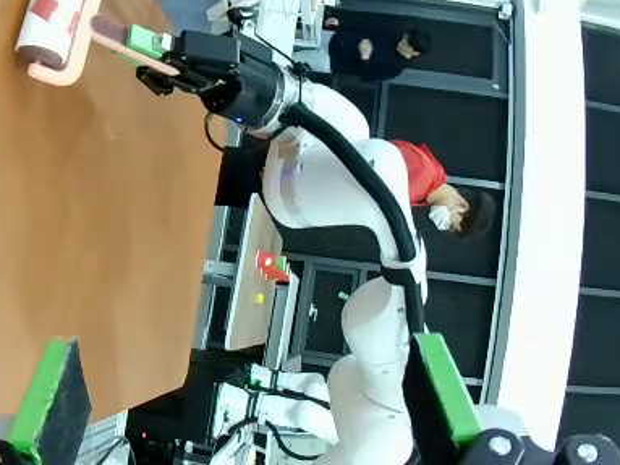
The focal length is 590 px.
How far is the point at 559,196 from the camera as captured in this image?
143.79 inches

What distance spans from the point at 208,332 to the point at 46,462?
2.190 metres

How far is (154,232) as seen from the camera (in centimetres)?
89.6

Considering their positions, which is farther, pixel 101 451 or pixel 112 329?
pixel 101 451

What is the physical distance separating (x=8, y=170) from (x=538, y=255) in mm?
3610

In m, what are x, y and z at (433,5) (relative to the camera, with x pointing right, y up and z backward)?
(0.943, 1.652, -4.068)

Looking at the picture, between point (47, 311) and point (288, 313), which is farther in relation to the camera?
point (288, 313)

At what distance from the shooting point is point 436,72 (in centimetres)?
402.4

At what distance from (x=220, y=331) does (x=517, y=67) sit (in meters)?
2.878

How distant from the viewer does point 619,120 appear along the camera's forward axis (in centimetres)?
372.1

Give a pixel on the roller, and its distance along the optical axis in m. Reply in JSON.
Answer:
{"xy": [57, 10], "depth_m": 0.437}

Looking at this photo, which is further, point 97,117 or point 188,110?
point 188,110

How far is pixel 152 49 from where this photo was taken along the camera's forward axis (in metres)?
0.515

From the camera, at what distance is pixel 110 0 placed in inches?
24.10

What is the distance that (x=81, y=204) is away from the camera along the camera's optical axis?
0.627 m

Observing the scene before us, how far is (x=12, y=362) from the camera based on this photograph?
1.667 ft

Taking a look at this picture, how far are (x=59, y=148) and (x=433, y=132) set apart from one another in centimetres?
364.0

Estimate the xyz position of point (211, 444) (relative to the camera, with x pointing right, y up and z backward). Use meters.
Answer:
(-0.354, -0.801, -2.090)
